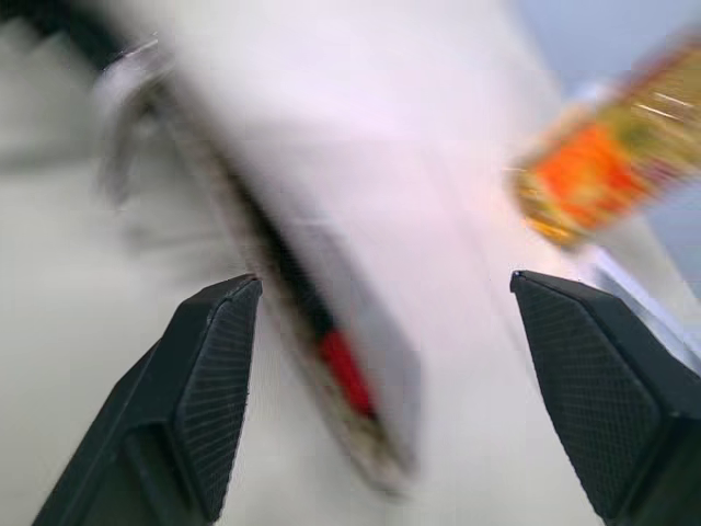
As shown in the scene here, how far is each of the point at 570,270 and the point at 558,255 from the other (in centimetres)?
3.2

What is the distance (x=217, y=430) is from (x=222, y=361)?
11mm

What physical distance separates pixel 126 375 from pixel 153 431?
0.44 inches

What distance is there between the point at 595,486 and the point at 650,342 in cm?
2.5

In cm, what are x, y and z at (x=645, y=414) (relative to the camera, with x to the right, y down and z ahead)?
(4.0, 2.1, 5.8)

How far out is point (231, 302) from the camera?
0.079 m

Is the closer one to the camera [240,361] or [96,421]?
[96,421]

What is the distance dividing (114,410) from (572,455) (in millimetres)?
75

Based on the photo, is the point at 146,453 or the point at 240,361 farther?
the point at 240,361

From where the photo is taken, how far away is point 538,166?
386 mm

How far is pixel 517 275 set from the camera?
10.1cm

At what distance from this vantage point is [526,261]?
37.7 cm

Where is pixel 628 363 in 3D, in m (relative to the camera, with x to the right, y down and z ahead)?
(0.041, 0.015, 0.062)

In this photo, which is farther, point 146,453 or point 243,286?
point 243,286

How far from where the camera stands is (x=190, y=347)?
0.216 ft

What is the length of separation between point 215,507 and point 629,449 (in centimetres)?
6.3

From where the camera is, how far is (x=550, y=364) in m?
0.084

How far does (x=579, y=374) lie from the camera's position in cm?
7.2

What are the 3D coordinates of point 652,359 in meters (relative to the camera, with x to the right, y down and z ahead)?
(0.044, 0.014, 0.061)

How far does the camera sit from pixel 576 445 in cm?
7.4

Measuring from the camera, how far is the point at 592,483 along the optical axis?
0.228 feet
